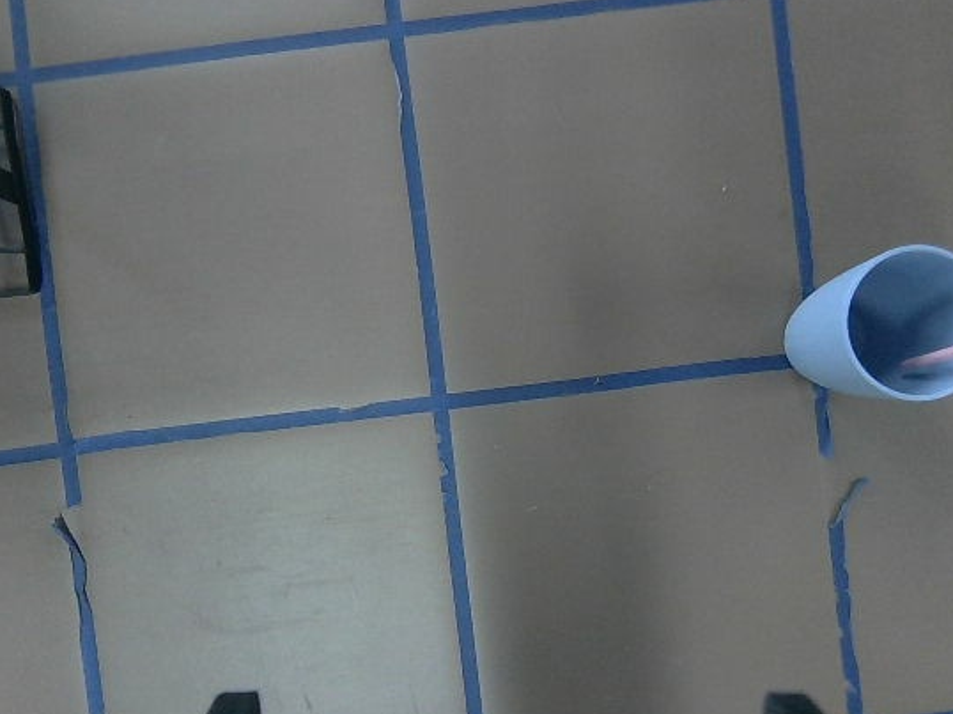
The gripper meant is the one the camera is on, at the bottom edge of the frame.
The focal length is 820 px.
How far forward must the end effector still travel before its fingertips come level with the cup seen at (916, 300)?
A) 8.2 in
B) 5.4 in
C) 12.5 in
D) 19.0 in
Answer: C)
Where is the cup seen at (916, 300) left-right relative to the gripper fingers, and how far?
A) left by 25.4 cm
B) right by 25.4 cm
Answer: B)
